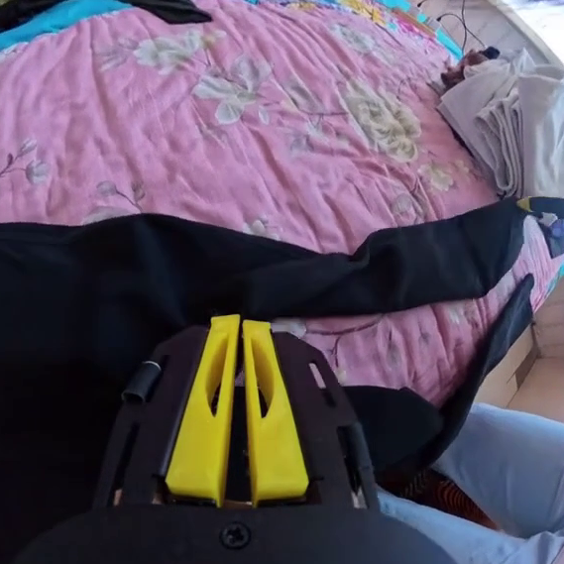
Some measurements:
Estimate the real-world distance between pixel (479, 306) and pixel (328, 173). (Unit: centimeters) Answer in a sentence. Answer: They're about 32.1 cm apart.
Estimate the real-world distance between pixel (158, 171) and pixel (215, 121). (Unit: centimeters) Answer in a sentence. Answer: They're about 10.8 cm apart.
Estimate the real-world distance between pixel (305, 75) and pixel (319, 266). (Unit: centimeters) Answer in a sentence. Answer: They're about 35.5 cm apart.
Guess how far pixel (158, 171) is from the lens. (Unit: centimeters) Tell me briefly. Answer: Close to 27.6 cm.
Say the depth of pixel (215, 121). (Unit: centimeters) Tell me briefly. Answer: 32.0 cm, roughly.
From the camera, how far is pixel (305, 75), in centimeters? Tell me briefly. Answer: 40.8 cm.
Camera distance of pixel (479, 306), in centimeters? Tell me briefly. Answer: 40.2 cm, roughly.
